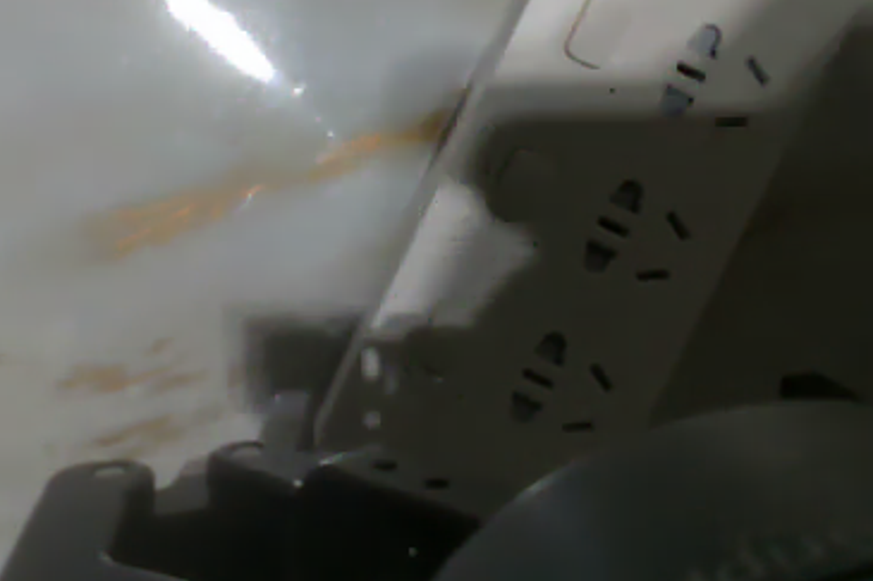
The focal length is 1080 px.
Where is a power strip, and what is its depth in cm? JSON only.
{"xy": [632, 108], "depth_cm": 26.2}
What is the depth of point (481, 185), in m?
0.264
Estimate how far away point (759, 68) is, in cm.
26.2
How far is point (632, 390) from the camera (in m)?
0.269
